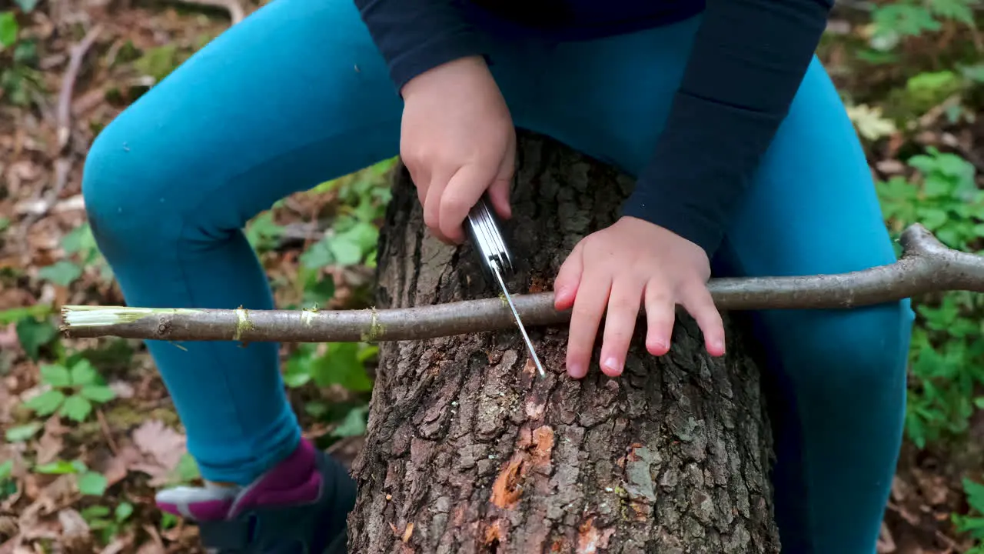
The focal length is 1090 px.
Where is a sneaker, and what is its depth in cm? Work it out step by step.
Pixel: (273, 508)
Opposite edges: (161, 508), (354, 498)
Size in pixels = √((354 - 161)² + (508 - 498)²) = 193 px
Physical size ≈ 14.0 cm
Distance = focal length × physical size / size in pixels = 1090 × 14.0 / 193 = 79.1 cm
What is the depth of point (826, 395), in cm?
65.9
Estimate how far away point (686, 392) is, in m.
0.585
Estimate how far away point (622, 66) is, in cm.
65.9
